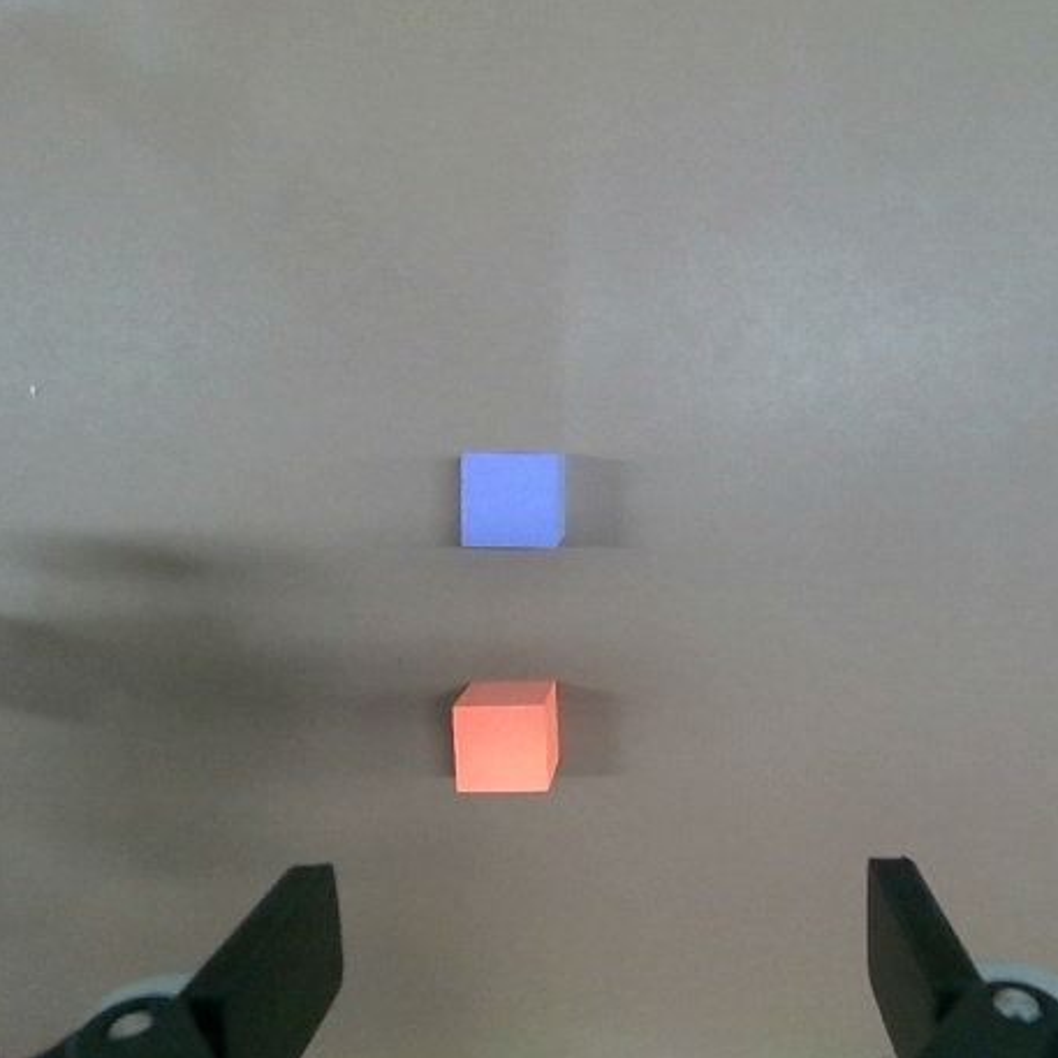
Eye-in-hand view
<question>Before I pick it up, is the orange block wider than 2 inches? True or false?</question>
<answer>True</answer>
